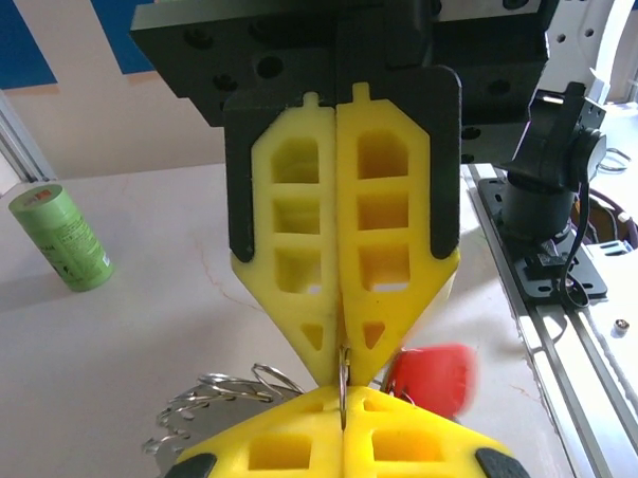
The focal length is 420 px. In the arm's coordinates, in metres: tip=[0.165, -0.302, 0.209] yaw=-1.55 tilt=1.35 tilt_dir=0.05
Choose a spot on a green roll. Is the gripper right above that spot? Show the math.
Green roll: at (46, 210)
Where the gripper would land: (346, 408)
Offset right in the image: about -0.291 m
Offset up in the image: about 0.276 m
Image right, in the arm's axes = (cos(yaw), sin(yaw)) = (cos(-1.55), sin(-1.55)) = (0.021, -1.000)
Image up, in the arm's axes = (-sin(yaw), cos(yaw)) = (1.000, 0.021)
Move = offset right * image right + offset up * image up = -0.291 * (0.021, -1.000) + 0.276 * (1.000, 0.021) = (0.270, 0.297) m
New position = tip + move = (0.165, -0.302) + (0.270, 0.297) = (0.435, -0.005) m
Distance to move = sqrt(0.270^2 + 0.297^2) = 0.401 m
Lined up (within 0.02 m)? 0.401 >= 0.02, so no
